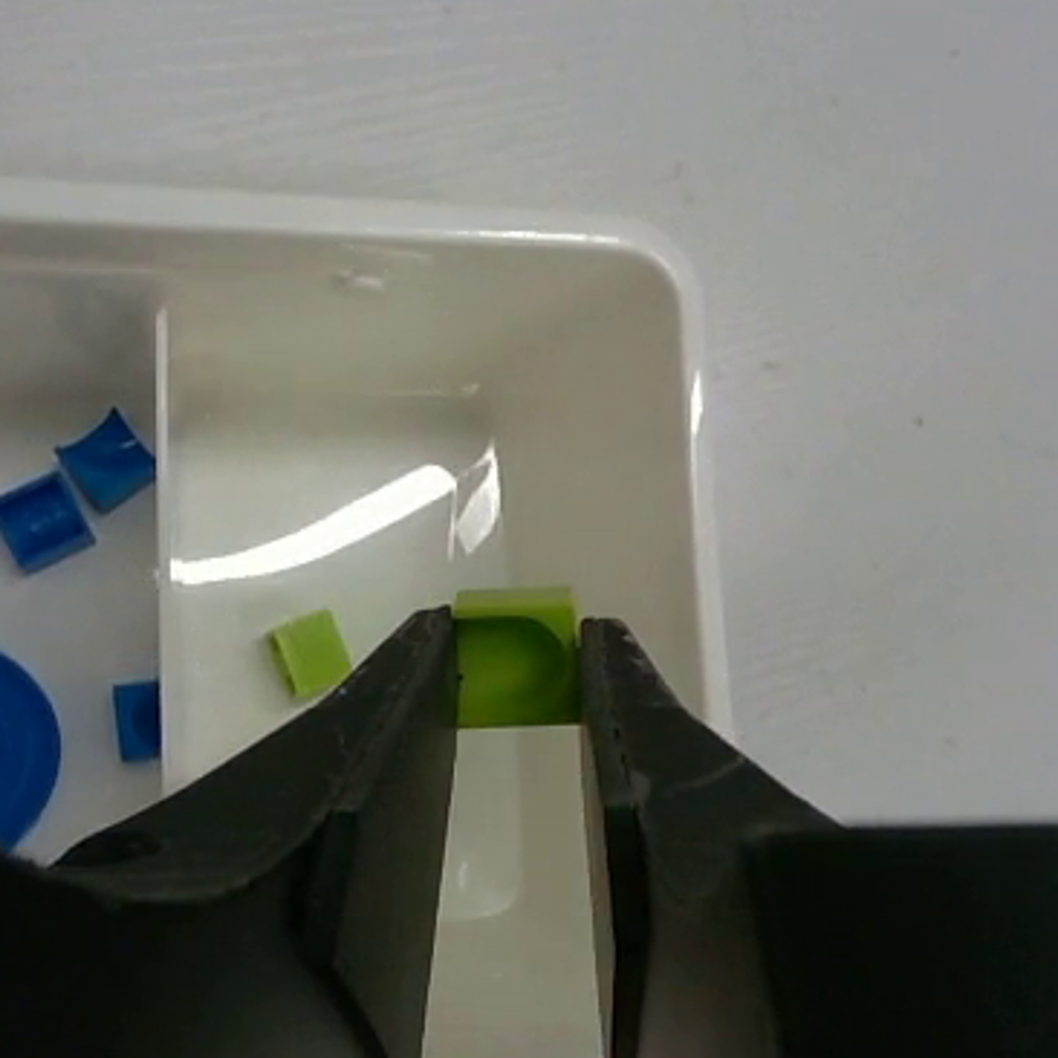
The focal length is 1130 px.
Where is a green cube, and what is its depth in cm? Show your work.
Location: (518, 637)
Edge pixels: (514, 592), (519, 725)
Span in pixels = √((519 - 514)² + (725 - 592)²) = 133 px
Actual span ≈ 1.7 cm
Depth = focal length · actual span / span in pixels = 1130 · 1.7 / 133 = 14.4 cm
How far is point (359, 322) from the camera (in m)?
0.211
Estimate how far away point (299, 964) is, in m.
0.064
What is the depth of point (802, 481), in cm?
30.3
